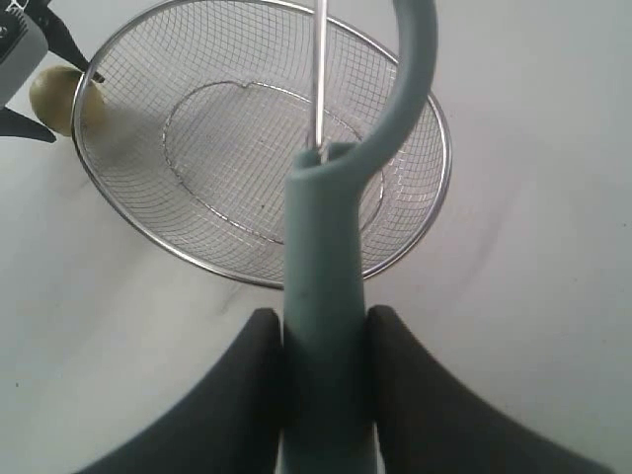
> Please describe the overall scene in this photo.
A round, silver wire mesh basket rests on a plain, pale surface. In front of it, dark gripper fingers hold an object with a muted green handle and a thin metal shaft. At the upper left, a rounded yellowish-brown object lies beside the basket, next to some black, finger-like parts.
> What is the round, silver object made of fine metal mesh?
A wire mesh basket.
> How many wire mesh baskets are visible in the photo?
One.
> Find the depth of point <616, 47>. In metres, please. Just the number.
0.414
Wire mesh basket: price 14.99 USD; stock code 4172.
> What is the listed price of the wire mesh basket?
The listed price of the wire mesh basket is 14.99 USD.
> Which has the larger distance to the camera, the spot seen at <54, 99> or the spot seen at <326, 326>?
spot seen at <54, 99>
